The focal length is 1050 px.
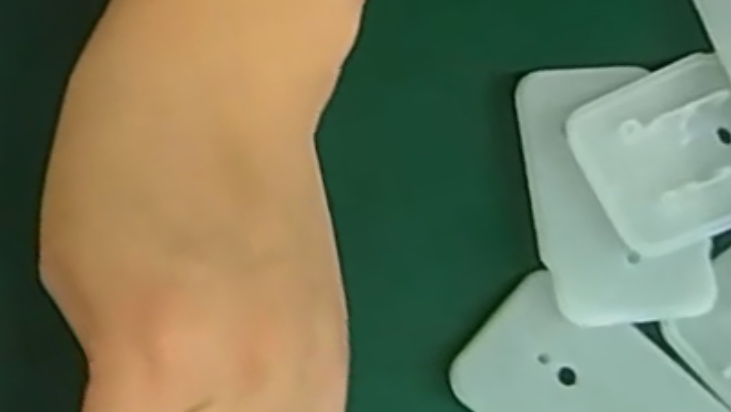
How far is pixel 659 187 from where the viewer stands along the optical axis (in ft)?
0.895

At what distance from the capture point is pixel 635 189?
0.886 ft

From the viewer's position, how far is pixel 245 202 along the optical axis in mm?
212

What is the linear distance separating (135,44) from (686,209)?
143 mm

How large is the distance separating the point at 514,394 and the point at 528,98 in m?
0.077

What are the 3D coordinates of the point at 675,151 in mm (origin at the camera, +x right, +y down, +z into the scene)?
(78, -13, 276)

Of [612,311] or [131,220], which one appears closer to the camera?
[131,220]

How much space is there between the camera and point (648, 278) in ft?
0.872

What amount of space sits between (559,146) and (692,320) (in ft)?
0.178

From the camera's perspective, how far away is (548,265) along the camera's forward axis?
0.869 feet

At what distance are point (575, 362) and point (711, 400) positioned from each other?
3.4cm

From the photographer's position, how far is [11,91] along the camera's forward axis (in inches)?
10.53

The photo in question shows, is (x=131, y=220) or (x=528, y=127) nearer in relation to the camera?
(x=131, y=220)

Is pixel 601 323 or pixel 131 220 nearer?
pixel 131 220

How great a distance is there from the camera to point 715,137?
0.281 m

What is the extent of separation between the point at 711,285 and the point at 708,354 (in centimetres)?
1.8

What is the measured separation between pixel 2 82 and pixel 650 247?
0.555 ft

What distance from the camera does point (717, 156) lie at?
28.0 cm

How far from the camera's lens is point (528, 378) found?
257mm

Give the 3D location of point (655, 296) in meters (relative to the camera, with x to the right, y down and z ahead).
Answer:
(0.071, 0.023, 0.264)

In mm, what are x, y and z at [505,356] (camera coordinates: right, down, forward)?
(34, 37, 260)
